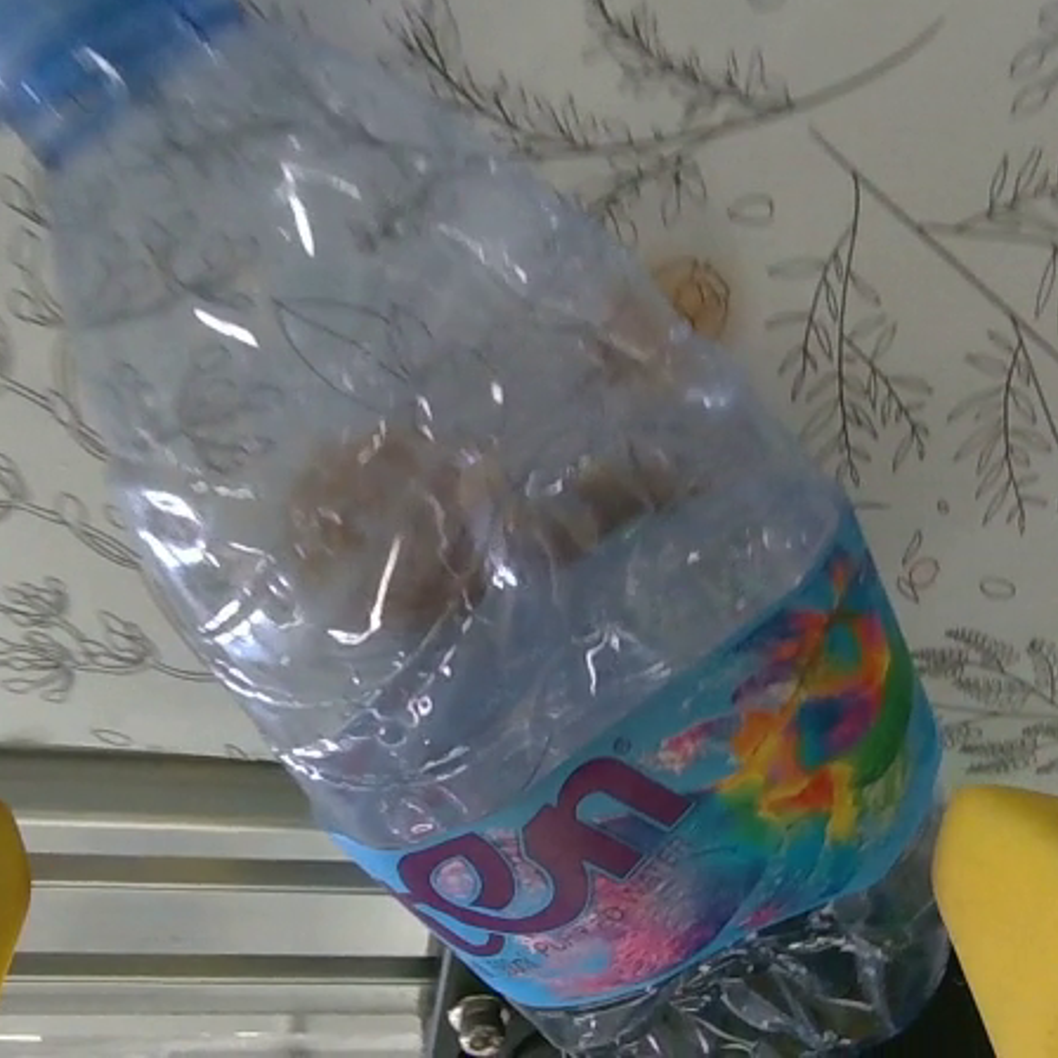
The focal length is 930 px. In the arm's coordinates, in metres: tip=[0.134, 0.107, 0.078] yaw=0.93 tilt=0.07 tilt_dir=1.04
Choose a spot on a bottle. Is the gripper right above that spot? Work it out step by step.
Bottle: pixel (546, 610)
Spot straight below the gripper: (464, 684)
Offset right in the image ~ 0.011 m
Offset up in the image ~ 0.007 m
Image right, in the arm's axes = (cos(yaw), sin(yaw)) = (cos(0.93), sin(0.93)) = (0.598, 0.802)
Image up, in the arm's axes = (-sin(yaw), cos(yaw)) = (-0.802, 0.598)
Move = offset right * image right + offset up * image up = 0.011 * (0.598, 0.802) + 0.007 * (-0.802, 0.598) = (0.001, 0.013) m
Goal = tip + move = (0.134, 0.107) + (0.001, 0.013) = (0.135, 0.120) m
Length of the move = sqrt(0.001**2 + 0.013**2) = 0.013 m
Lined up (within 0.02 m)? 0.013 < 0.02, so yes
